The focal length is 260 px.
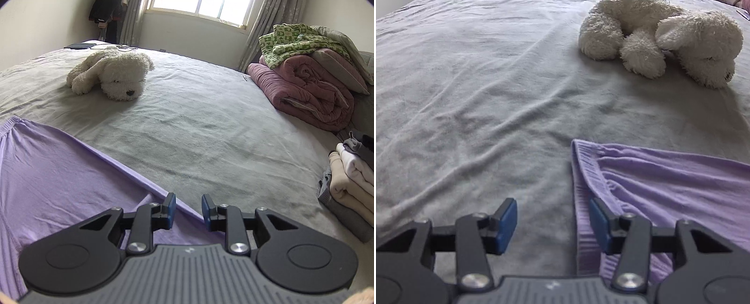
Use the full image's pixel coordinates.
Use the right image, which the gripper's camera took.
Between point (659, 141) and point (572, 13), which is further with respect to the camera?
point (572, 13)

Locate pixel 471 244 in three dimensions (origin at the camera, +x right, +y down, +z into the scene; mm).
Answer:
(-30, 30, 79)

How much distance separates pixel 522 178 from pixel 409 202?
10.5 centimetres

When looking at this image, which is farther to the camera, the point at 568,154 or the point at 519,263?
the point at 568,154

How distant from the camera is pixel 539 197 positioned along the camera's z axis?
0.699 ft

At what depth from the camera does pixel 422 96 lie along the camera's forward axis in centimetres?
32.0

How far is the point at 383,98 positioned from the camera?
31.6 centimetres

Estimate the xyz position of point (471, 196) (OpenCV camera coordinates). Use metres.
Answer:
(-0.076, 0.038, 0.210)

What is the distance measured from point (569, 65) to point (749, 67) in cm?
40.2

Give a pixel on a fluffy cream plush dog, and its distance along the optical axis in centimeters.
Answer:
(661, 33), 35.0 centimeters

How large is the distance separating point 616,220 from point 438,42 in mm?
516

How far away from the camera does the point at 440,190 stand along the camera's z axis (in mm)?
212

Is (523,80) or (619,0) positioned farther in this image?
(619,0)

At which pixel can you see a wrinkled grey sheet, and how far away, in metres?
(449, 68), 0.376 metres

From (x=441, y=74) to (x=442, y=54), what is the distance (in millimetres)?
83

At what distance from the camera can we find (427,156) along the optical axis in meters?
0.24

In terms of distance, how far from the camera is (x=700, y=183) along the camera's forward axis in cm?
22.7

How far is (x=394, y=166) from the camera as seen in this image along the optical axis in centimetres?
23.0

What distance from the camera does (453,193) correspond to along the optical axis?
211 mm

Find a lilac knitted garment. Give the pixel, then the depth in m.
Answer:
(714, 210), 0.207 m
